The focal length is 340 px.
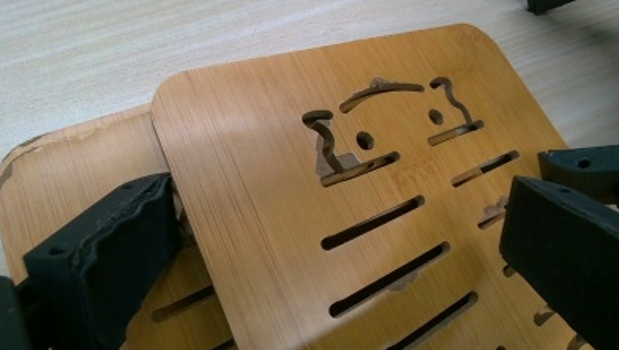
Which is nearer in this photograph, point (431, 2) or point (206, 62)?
point (206, 62)

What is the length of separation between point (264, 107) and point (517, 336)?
9.8 cm

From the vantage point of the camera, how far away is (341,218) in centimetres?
9.4

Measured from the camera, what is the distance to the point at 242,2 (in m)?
0.137

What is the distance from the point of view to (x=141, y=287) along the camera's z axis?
7.1 cm

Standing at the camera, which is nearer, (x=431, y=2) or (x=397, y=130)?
(x=397, y=130)

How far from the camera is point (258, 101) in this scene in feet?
0.324

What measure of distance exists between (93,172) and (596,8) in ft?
0.770

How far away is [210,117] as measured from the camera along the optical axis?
93 millimetres

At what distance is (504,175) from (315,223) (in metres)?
0.074

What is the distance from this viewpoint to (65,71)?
11.6 centimetres

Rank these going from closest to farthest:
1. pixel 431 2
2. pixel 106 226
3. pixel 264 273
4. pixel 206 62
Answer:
pixel 106 226 → pixel 264 273 → pixel 206 62 → pixel 431 2

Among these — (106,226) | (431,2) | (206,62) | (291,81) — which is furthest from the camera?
(431,2)

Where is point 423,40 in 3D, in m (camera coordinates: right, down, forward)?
(0.044, -0.052, 0.131)

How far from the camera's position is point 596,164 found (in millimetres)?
102

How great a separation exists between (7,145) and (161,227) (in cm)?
7.0

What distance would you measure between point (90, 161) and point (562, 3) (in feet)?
0.666

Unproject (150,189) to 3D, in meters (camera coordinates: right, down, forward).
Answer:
(-0.037, 0.003, 0.079)

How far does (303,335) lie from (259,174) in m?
0.041

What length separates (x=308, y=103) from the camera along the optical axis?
0.342 feet

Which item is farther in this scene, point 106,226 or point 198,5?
point 198,5

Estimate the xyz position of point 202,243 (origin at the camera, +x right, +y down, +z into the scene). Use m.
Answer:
(-0.025, 0.016, 0.081)

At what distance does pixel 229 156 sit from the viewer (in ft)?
0.296
